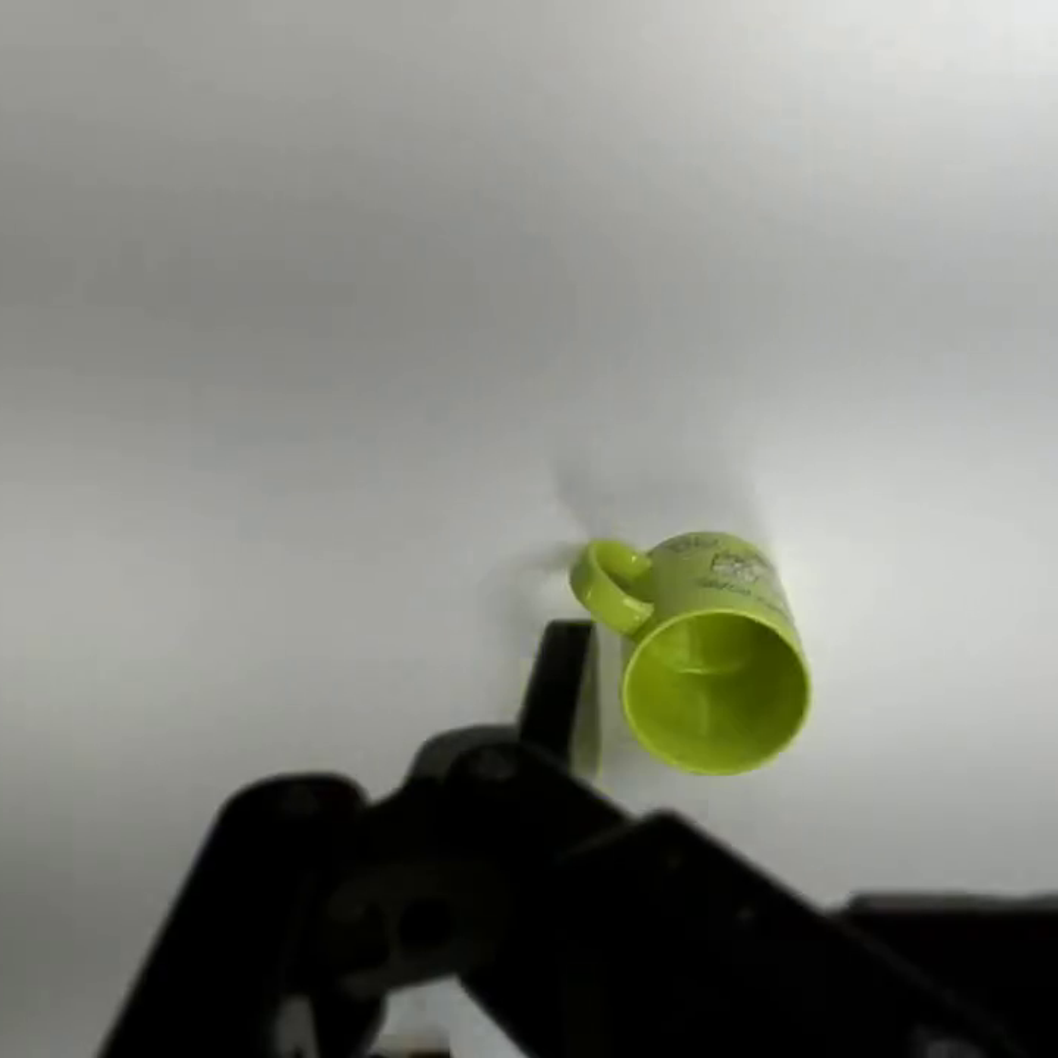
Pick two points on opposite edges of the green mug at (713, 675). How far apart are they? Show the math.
Physical size ≈ 11.7 cm
Opposite edges: (660, 545), (752, 768)
Size in the image = sqrt((752 - 660)^2 + (768 - 545)^2) = 241 px
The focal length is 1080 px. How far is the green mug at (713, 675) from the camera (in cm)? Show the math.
Distance = focal length * physical size / size in the image = 1080 * 11.7 / 241 = 52.4 cm
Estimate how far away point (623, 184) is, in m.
0.481
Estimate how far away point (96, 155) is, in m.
0.465
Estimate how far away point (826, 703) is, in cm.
59.3
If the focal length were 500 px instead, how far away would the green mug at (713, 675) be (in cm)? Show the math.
Distance = focal length * physical size / size in the image = 500 * 11.7 / 241 = 24.3 cm
